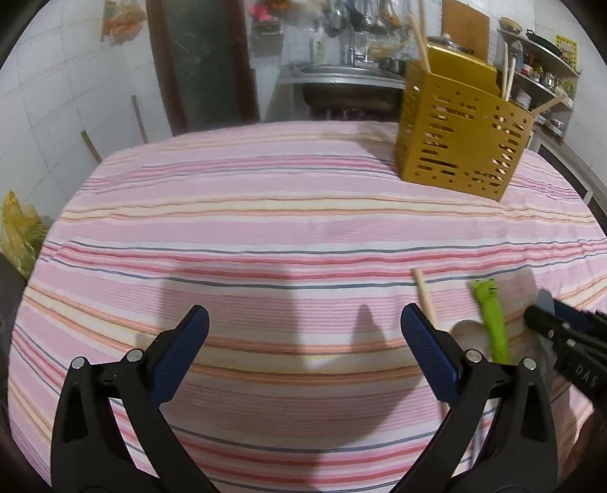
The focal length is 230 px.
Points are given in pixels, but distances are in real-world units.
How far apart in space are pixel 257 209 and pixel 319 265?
0.267 ft

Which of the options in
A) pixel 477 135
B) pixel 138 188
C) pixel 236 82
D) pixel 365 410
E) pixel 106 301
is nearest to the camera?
pixel 365 410

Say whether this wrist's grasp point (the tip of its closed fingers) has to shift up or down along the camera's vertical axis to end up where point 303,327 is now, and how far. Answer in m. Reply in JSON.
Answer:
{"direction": "down", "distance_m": 0.019}

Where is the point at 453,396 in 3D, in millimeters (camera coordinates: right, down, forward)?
(50, 51, 53)

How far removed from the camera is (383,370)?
0.118m

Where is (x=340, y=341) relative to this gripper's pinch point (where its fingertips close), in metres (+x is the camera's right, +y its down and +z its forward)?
(0.023, 0.026, 0.002)

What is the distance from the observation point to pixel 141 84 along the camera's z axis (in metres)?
1.030

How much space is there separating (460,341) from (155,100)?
1847 mm

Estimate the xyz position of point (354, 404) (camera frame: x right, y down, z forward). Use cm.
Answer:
(2.8, 9.2, 10.6)

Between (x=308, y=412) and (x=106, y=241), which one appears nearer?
(x=308, y=412)

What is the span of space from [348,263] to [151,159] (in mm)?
334

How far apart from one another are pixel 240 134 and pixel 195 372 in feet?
1.074

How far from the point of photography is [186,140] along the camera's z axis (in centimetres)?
33.1

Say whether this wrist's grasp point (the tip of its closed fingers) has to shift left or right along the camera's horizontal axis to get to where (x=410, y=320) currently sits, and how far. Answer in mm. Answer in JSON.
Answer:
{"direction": "right", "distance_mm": 52}

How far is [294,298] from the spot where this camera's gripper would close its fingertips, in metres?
0.023

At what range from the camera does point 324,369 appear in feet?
0.399

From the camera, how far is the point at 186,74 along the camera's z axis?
1076mm

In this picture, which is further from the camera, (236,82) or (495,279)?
(236,82)

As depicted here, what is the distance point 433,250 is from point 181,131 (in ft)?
5.743

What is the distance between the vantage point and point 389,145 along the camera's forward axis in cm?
29.4

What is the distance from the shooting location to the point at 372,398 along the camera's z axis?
0.108 meters

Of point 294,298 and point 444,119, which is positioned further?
point 444,119

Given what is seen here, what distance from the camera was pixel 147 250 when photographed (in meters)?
0.179

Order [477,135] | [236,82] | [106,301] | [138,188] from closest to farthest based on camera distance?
[106,301]
[477,135]
[138,188]
[236,82]

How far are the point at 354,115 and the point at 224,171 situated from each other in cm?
91.9

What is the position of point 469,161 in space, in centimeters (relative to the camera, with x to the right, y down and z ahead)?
(18.6, -8.9, 20.3)

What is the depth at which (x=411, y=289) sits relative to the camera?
0.153 metres
